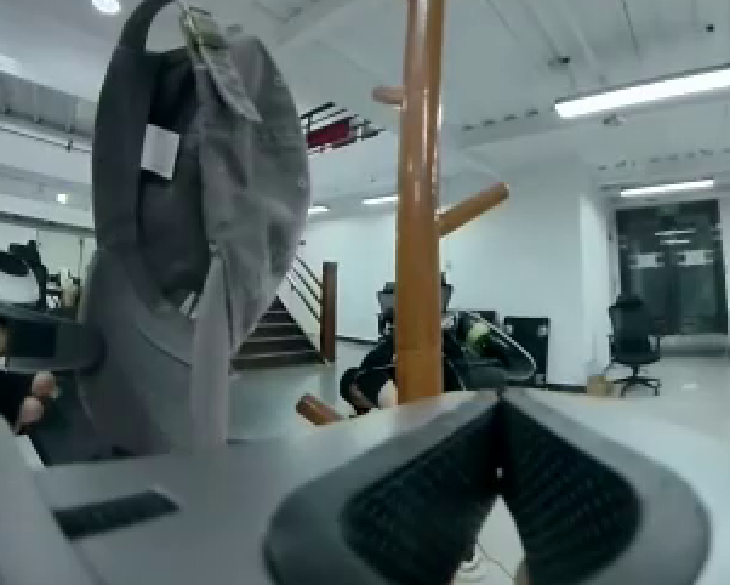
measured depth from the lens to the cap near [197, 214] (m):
0.25
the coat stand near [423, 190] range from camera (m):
0.24
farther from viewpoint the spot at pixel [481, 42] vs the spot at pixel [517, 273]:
spot at pixel [517, 273]
